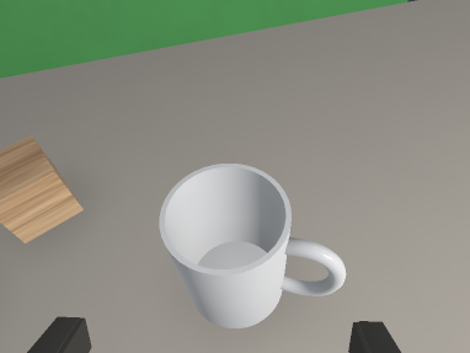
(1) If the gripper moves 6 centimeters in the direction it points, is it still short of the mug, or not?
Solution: Yes.
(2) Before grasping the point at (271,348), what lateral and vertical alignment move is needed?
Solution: Right 2.7 centimeters, down 9.4 centimeters.
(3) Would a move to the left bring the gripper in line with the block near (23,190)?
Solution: Yes.
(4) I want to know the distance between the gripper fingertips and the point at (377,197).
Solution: 22.8 centimeters.
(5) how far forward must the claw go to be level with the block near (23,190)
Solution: 14.7 centimeters.
